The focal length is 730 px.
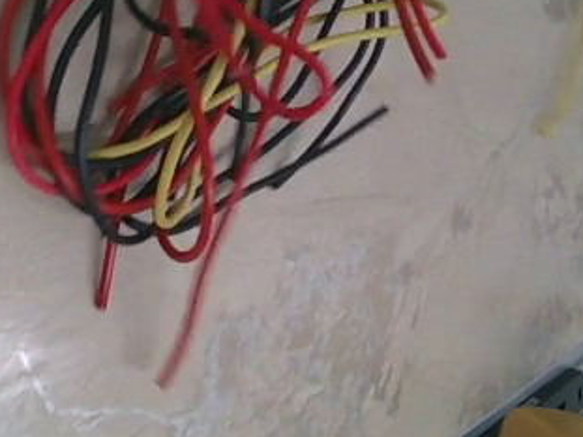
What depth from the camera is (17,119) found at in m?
0.182

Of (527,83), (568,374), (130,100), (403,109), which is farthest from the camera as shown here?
(568,374)

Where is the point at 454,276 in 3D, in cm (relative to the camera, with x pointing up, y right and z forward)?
(-3.0, 8.3, 40.0)

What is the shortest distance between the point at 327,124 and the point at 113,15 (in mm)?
113

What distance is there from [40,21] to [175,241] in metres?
0.086

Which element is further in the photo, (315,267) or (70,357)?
(315,267)

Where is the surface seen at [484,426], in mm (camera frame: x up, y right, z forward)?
(-122, 111, 457)

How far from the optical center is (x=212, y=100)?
0.717ft

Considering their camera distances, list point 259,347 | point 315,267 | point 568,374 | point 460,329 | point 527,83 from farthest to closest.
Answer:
point 568,374 → point 527,83 → point 460,329 → point 315,267 → point 259,347

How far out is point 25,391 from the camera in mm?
201

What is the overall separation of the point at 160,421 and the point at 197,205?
0.075 meters

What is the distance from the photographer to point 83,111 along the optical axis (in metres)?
0.195

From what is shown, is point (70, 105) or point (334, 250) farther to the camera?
point (334, 250)

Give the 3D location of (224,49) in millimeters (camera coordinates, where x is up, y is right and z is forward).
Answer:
(50, -20, 214)

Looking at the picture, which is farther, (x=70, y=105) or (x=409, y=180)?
(x=409, y=180)

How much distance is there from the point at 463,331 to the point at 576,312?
0.176 m

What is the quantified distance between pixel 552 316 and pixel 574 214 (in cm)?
7.1

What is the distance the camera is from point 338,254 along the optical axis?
31.4 centimetres

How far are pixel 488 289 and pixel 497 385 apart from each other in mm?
65

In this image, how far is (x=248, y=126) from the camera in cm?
25.5

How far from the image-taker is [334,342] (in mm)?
320

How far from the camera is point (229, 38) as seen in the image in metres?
0.217

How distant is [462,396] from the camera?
1.396ft
